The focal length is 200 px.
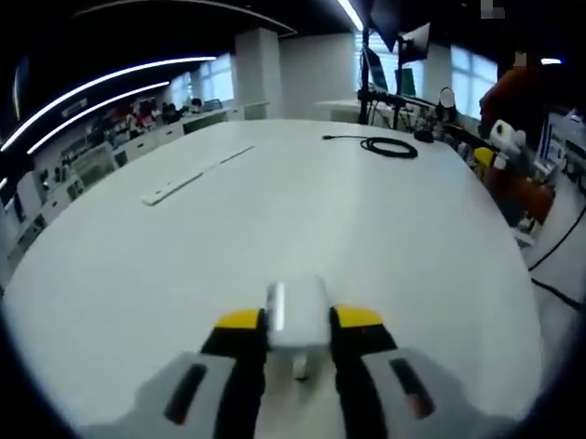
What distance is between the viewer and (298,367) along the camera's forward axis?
0.260 ft

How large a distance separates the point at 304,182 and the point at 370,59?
800mm

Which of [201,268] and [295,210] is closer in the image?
[201,268]

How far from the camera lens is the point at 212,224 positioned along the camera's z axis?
0.224 metres

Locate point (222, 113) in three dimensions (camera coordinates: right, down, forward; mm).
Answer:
(-1135, -1699, 2658)

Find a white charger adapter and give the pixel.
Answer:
[296, 313]

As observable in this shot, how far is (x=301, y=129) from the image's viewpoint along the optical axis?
0.626m

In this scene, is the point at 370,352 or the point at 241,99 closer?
the point at 370,352

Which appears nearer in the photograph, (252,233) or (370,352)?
(370,352)

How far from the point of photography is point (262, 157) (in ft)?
1.329

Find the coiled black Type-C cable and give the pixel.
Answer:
(386, 148)

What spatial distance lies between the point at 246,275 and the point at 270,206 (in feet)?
0.357

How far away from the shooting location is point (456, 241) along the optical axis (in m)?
0.169

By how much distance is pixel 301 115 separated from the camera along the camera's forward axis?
468.5 cm

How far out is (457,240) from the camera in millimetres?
170

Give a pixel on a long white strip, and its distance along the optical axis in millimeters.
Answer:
(195, 174), 363 millimeters

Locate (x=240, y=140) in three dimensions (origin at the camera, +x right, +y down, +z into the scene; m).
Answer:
(-0.162, -0.243, 0.558)

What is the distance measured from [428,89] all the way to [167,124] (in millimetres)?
5158

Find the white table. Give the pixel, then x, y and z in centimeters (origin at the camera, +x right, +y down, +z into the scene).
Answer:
(300,210), at (0.9, -1.1, 23.6)

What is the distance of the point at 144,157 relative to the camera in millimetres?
628

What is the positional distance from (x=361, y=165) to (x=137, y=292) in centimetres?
39.3
